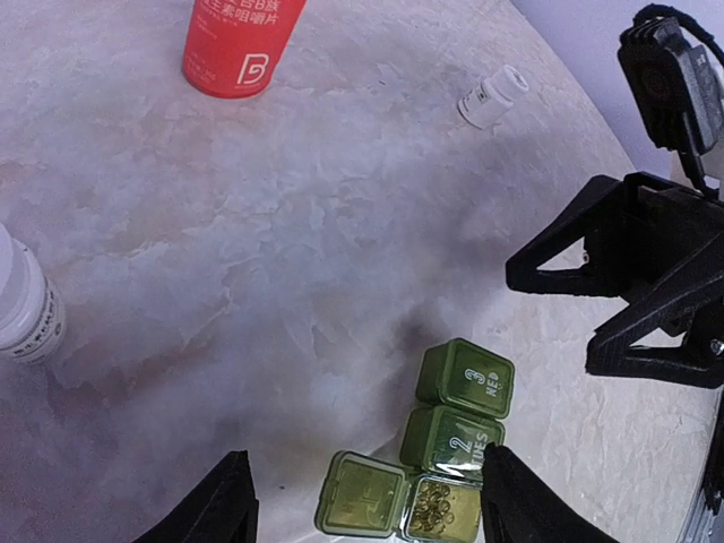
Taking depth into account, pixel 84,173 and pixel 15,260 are 84 mm apart.
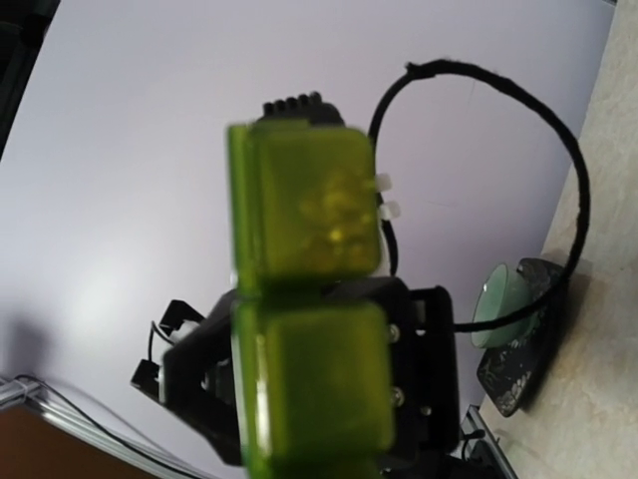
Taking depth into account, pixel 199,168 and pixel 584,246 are 585 mm apart.
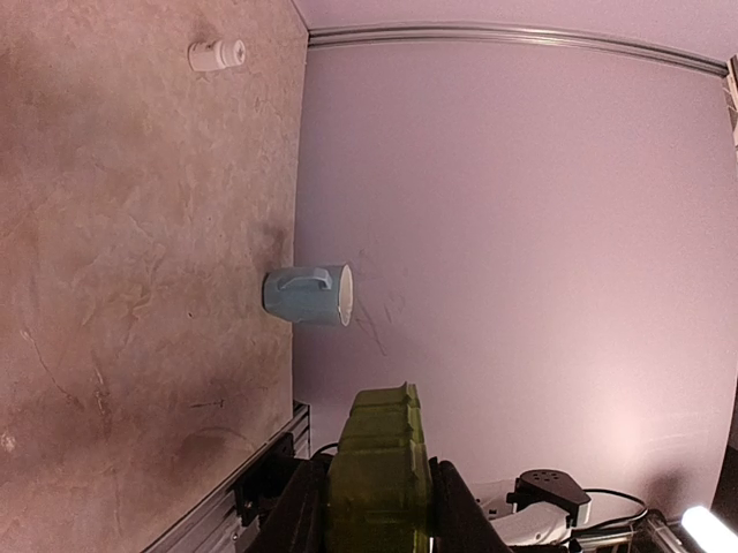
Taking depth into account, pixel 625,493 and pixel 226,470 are 766 mm apart.
